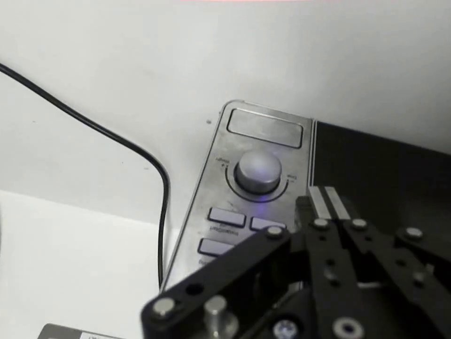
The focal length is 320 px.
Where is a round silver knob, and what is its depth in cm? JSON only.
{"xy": [259, 170], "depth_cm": 21.7}
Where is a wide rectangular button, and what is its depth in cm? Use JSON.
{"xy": [265, 128], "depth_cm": 25.5}
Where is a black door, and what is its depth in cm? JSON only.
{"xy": [414, 188], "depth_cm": 24.9}
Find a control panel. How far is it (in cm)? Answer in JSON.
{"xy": [206, 197], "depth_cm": 20.9}
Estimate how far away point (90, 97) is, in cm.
31.4
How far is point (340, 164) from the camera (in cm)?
24.9
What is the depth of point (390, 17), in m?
0.214
